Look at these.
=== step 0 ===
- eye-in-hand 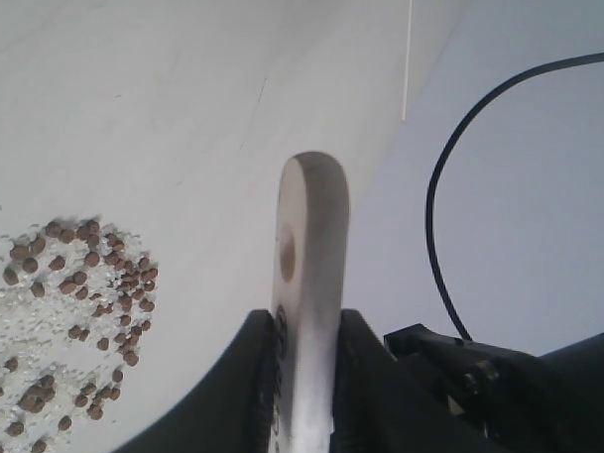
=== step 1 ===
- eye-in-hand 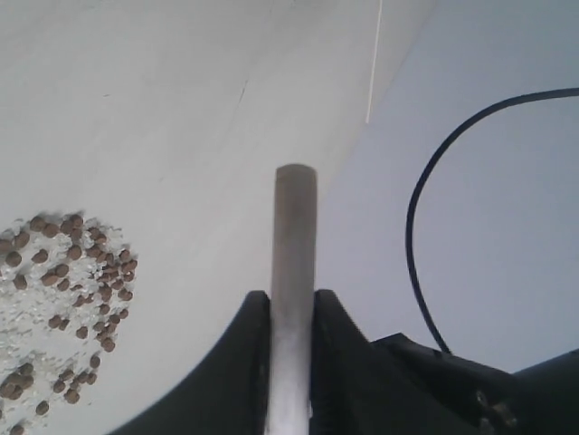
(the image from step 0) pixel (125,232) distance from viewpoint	12 in
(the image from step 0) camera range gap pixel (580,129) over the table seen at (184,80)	20 in
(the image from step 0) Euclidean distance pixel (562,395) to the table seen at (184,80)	10 in
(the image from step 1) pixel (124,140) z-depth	11 in
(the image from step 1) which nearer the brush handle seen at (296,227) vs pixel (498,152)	the brush handle seen at (296,227)
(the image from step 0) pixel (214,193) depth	15 in
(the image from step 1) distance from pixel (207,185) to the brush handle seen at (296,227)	12 in
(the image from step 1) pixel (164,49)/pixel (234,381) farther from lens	pixel (164,49)
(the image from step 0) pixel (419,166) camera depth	32 in
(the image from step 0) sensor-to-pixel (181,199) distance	14 in
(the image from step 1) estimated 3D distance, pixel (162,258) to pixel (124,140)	5 in
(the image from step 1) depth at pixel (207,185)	15 in
